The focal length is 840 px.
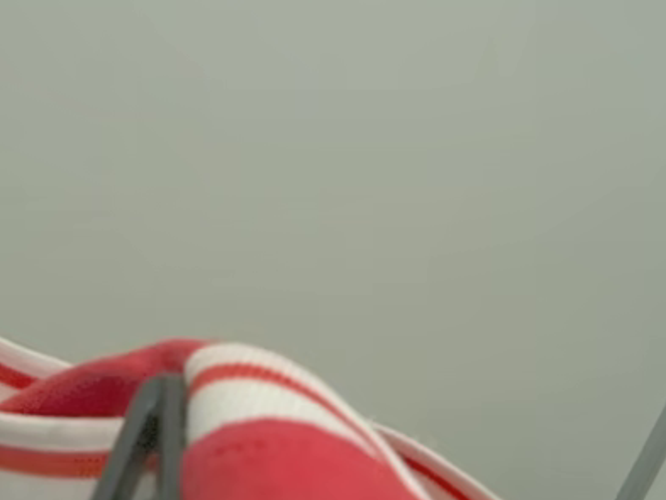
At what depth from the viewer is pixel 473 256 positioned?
79.6 centimetres

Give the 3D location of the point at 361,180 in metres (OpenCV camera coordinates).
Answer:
(0.020, -0.054, 0.681)

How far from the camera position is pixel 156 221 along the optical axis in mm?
581

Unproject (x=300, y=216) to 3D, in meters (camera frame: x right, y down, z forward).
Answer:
(-0.027, -0.025, 0.656)

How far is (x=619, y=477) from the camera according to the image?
1.147 meters

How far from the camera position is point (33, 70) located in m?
0.495

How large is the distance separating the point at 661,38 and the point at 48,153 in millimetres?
590

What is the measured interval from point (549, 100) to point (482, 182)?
0.091 meters

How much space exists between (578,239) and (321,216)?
333 mm

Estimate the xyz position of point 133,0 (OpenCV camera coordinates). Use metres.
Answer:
(-0.124, -0.152, 0.519)

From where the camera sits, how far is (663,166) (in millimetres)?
923

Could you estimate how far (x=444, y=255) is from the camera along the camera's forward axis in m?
0.771

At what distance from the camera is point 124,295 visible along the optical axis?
58.6 centimetres

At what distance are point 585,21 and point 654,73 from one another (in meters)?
0.125

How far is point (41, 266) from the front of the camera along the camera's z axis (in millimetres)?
539

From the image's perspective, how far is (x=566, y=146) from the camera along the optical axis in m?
0.815
